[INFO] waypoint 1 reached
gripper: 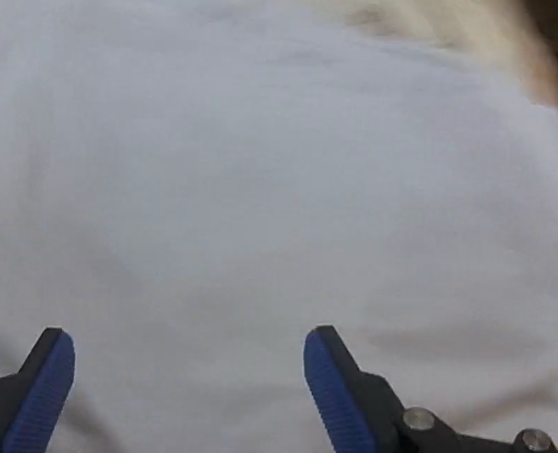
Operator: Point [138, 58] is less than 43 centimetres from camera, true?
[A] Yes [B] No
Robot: [A]
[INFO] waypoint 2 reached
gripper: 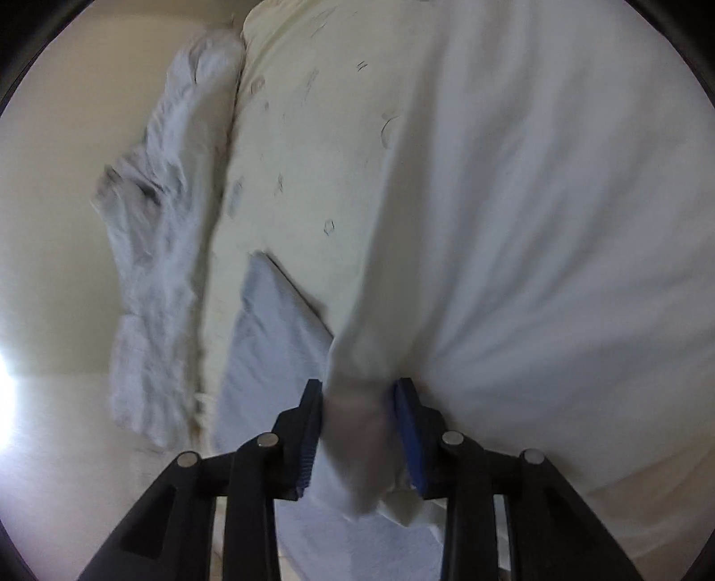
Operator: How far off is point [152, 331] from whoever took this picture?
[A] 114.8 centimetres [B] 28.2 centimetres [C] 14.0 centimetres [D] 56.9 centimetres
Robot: [D]
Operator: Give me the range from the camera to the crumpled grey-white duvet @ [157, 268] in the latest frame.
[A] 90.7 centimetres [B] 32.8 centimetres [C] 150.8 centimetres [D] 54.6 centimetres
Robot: [D]
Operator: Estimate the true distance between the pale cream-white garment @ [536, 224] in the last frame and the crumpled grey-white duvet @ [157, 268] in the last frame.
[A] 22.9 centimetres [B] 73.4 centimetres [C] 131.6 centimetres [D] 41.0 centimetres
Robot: [B]
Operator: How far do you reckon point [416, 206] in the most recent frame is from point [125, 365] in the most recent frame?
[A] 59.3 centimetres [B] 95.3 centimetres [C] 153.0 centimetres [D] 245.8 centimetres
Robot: [B]
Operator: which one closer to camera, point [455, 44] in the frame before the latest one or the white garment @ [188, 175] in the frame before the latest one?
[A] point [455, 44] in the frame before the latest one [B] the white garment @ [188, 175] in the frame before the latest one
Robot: [B]
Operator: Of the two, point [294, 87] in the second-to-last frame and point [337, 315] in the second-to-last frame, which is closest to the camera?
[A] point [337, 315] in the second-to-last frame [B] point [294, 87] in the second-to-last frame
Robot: [A]
